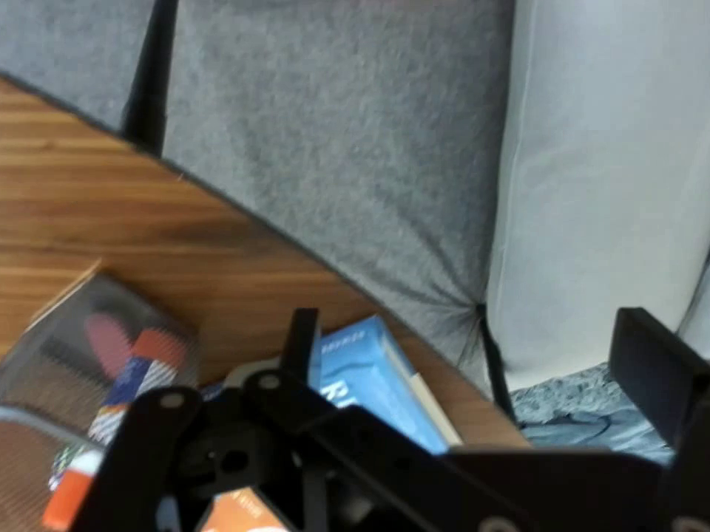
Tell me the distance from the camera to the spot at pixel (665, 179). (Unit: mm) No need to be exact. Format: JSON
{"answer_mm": 650}
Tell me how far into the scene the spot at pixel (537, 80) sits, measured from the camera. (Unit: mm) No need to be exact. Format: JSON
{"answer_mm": 621}
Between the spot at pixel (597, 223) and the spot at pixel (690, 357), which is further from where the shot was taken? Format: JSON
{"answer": "spot at pixel (597, 223)"}
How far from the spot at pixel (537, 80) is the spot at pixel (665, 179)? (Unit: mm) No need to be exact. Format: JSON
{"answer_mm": 200}
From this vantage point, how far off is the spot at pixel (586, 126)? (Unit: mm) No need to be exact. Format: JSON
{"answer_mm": 612}
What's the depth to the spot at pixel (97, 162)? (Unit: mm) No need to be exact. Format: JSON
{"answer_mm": 250}
